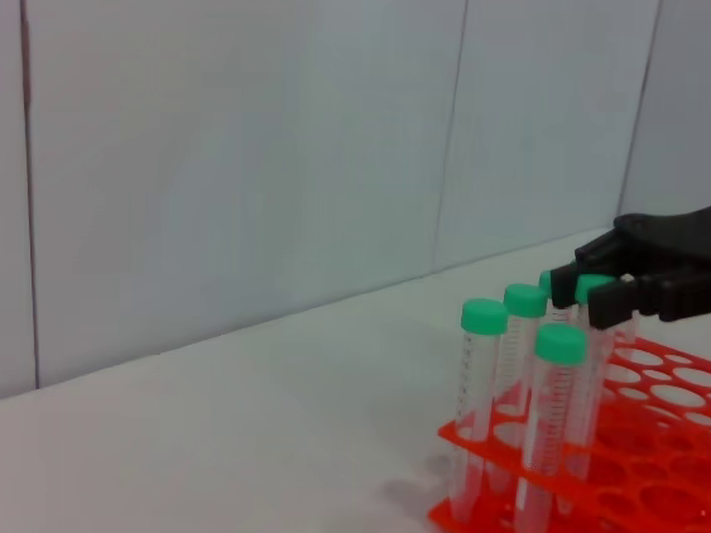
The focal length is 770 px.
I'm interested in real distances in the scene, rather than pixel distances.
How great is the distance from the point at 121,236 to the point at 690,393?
36.2 cm

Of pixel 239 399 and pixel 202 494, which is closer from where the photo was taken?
pixel 202 494

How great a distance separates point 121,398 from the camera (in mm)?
470

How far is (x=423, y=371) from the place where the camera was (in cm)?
54.1

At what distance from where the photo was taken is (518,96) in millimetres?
766

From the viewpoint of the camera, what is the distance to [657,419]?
39.7 cm

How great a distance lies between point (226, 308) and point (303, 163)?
126mm

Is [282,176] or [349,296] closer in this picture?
[282,176]

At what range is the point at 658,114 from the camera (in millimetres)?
942

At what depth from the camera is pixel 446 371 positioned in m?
0.547

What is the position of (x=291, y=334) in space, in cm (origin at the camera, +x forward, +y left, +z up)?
(58.3, 4.9, -5.1)

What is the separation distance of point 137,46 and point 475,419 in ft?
0.987

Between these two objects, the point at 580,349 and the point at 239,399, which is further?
the point at 239,399

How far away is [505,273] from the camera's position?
0.770 m

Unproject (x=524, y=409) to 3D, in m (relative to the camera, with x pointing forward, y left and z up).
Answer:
(0.383, -0.084, -0.071)

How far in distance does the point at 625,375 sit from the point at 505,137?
374 millimetres

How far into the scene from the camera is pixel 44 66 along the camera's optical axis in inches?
17.09

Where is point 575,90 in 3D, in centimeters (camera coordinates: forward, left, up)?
(83.8, -23.8, 19.1)

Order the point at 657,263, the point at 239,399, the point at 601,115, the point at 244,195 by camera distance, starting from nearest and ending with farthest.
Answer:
the point at 657,263 → the point at 239,399 → the point at 244,195 → the point at 601,115

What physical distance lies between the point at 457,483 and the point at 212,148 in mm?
286

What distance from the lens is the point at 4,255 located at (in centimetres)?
45.1

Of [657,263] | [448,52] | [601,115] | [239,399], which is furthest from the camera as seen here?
[601,115]

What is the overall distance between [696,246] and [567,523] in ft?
0.447
